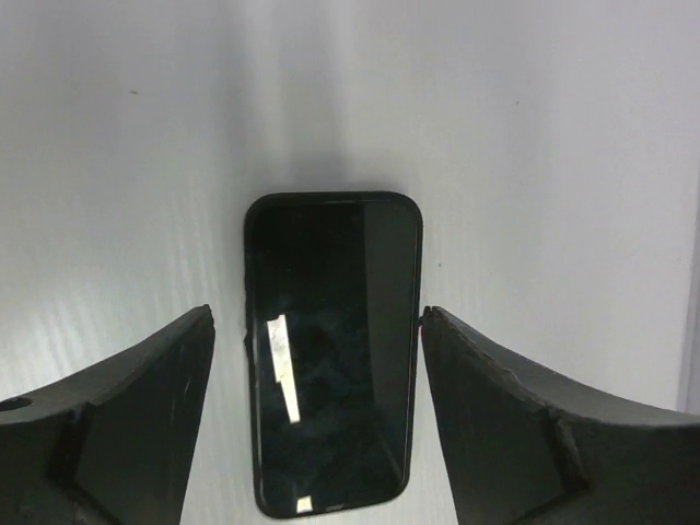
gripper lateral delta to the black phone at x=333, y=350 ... right by 7 millimetres
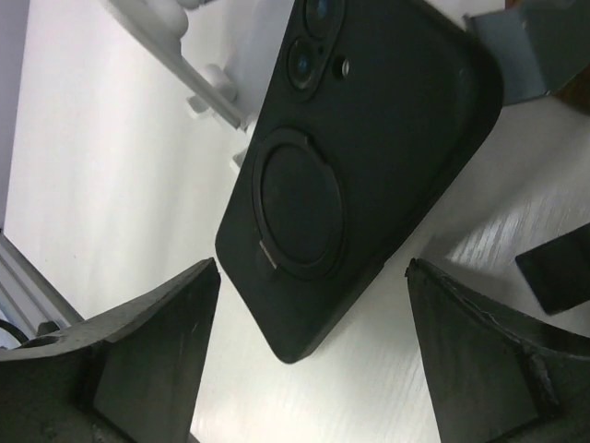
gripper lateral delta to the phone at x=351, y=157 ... right by 12 millimetres
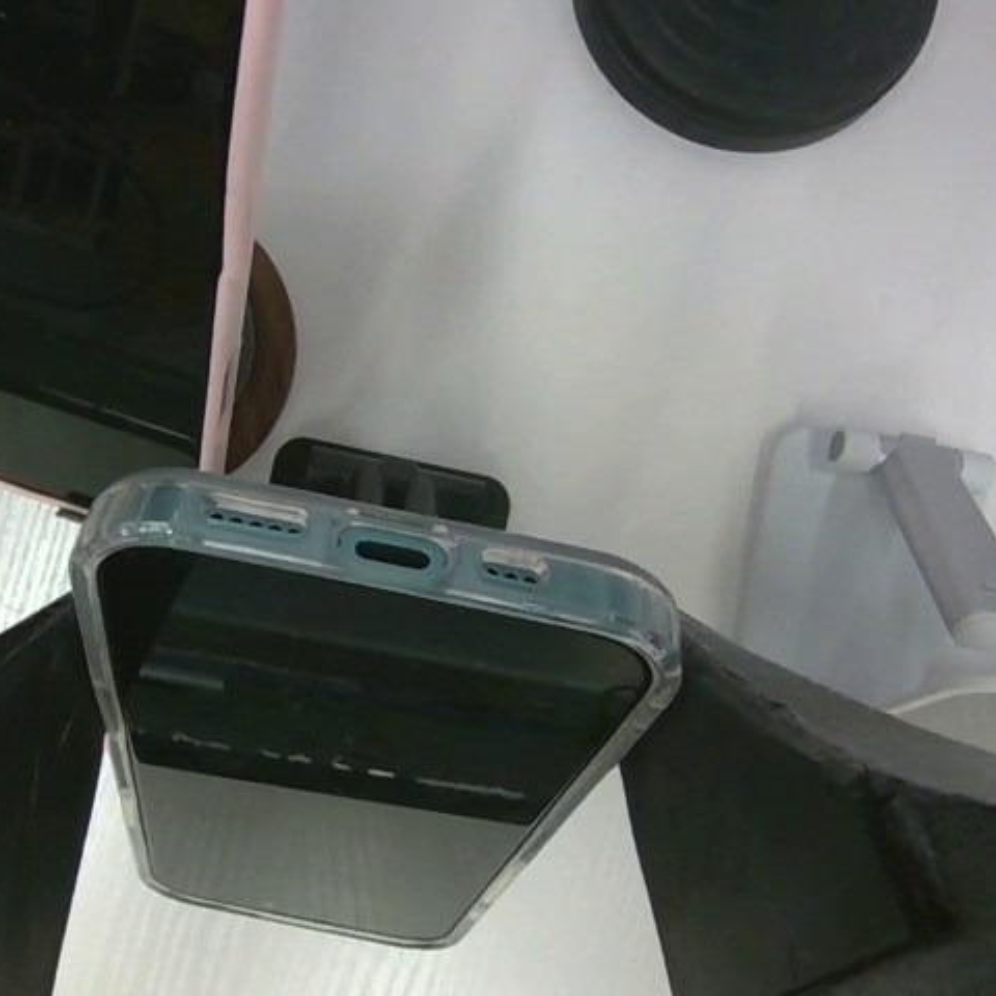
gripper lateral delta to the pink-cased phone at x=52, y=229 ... left by 51 millimetres
